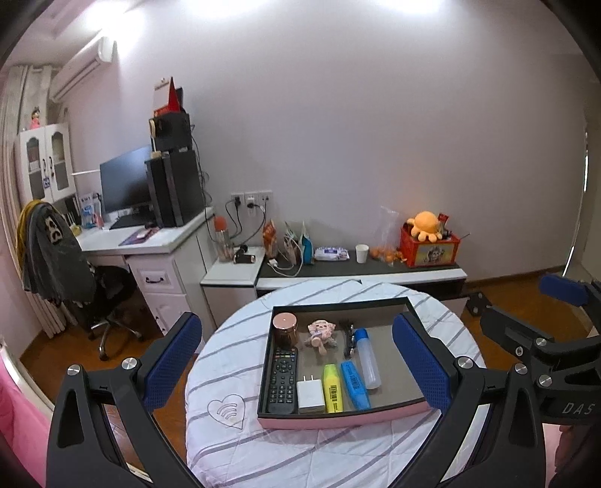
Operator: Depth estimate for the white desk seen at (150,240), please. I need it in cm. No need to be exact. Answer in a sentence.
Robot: From the viewpoint of this photo, the white desk seen at (150,240) is 93 cm away.
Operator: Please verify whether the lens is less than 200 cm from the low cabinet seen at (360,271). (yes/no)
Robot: Yes.
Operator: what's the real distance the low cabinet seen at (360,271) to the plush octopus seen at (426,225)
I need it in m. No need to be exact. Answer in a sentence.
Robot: Between the low cabinet seen at (360,271) and the plush octopus seen at (426,225), the distance is 0.45 m.
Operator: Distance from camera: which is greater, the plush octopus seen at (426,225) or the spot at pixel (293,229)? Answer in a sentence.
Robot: Comparing the plush octopus seen at (426,225) with the spot at pixel (293,229), the object at greater depth is the spot at pixel (293,229).
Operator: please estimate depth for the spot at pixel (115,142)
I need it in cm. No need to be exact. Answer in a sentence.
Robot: The spot at pixel (115,142) has a depth from the camera of 117 cm.
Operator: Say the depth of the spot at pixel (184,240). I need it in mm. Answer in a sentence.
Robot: From the lens, the spot at pixel (184,240) is about 1012 mm away.
